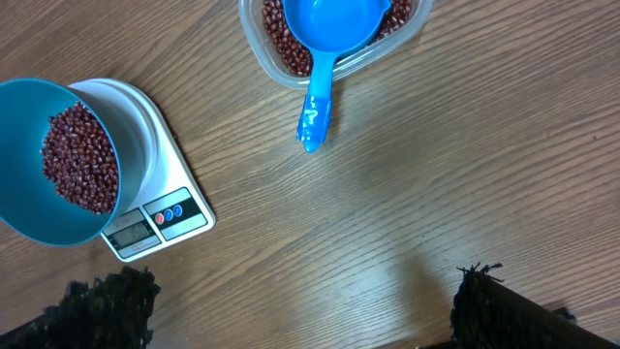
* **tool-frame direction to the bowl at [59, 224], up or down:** Down
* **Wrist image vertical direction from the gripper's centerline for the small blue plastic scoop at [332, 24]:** Up
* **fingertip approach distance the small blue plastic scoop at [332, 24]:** 258 millimeters
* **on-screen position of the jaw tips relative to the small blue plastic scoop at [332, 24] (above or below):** Below
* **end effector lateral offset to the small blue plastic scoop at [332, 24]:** 23 millimeters to the right
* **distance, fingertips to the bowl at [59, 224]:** 372 millimeters
